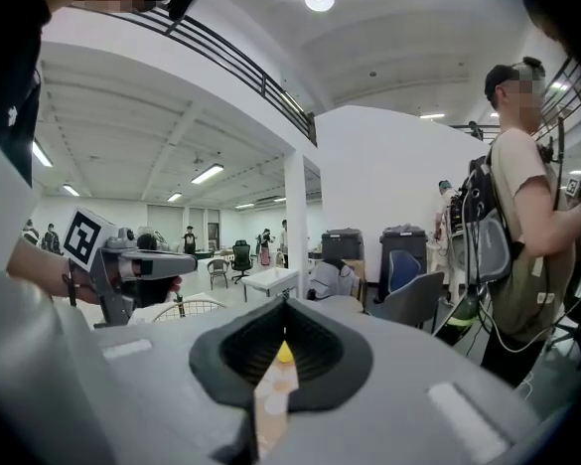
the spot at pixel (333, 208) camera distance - 2816 mm.
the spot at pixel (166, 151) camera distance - 1780 mm.
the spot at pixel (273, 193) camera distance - 5114 mm.
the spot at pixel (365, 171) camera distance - 2457 mm.
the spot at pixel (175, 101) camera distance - 1081 mm.
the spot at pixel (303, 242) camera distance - 2238 mm.
